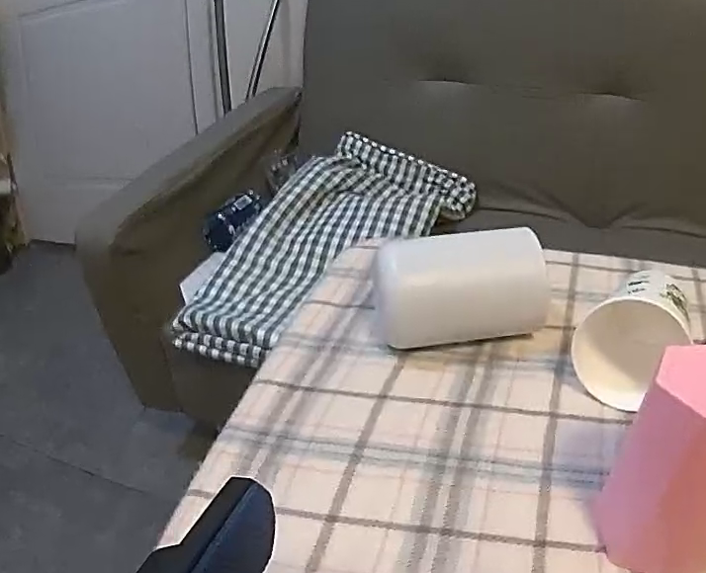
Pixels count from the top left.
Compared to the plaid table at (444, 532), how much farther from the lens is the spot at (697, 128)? 619 mm
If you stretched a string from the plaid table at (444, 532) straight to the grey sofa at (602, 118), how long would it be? 877 mm
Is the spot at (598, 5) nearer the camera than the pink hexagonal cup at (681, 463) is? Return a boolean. false
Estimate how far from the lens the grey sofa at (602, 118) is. 946 mm
